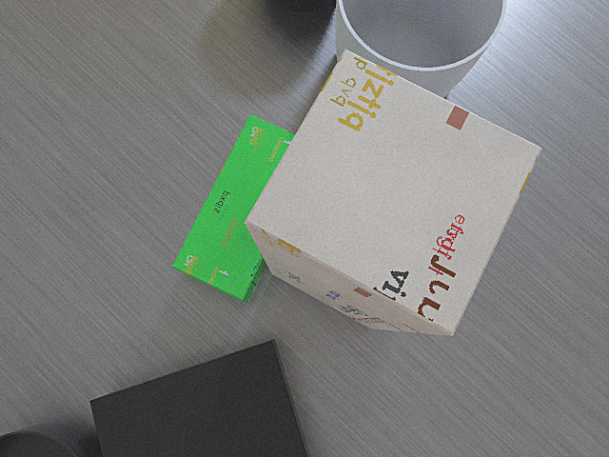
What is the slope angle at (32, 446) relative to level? about 0°
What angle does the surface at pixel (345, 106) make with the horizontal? about 0°
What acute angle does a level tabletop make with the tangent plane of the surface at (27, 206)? about 0°
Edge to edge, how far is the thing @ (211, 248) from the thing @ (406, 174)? about 0.6 centimeters
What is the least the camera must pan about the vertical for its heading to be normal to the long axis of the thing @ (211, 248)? about 65°
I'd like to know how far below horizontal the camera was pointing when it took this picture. about 79°
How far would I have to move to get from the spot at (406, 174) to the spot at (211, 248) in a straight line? about 15.2 centimeters
